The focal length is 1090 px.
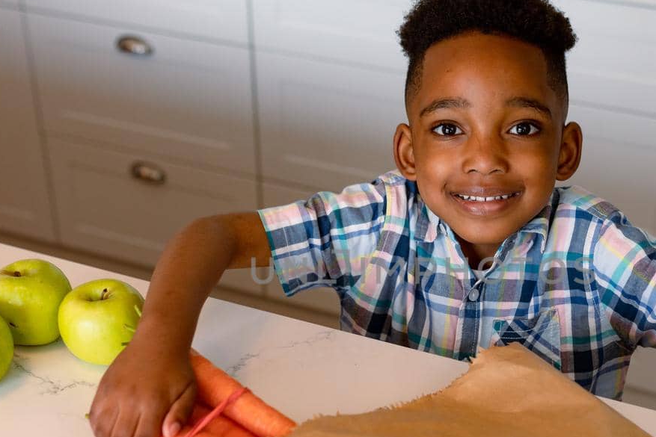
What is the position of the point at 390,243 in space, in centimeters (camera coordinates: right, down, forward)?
(7, 3, 123)

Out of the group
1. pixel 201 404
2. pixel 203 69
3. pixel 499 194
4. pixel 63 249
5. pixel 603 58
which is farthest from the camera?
pixel 63 249

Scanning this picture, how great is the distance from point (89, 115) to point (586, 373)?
5.15 feet

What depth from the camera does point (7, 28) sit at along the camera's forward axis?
8.07 feet

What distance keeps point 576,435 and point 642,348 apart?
4.49ft

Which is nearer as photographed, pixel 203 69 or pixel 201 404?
pixel 201 404

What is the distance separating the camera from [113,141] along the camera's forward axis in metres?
2.48

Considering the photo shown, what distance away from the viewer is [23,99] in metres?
2.54

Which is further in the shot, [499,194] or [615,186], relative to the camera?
[615,186]

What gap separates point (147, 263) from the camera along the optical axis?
2608 millimetres

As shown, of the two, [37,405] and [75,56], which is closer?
[37,405]

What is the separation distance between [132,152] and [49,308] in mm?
1460

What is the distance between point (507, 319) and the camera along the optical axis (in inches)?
47.6

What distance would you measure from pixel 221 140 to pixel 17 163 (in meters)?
0.58

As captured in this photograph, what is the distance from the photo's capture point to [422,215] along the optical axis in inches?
48.3

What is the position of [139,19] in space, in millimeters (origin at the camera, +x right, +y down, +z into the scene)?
(-385, -410, 2296)

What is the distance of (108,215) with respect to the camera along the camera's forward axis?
2587 mm

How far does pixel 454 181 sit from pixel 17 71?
163 centimetres

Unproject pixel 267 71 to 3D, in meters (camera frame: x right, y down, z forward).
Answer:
(-0.12, -0.30, 2.22)

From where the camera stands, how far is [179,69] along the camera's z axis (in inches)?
91.0

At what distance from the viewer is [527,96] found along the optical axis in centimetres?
109

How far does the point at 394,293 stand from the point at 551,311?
0.18 m

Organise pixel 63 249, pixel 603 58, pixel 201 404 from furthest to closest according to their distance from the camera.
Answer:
pixel 63 249, pixel 603 58, pixel 201 404
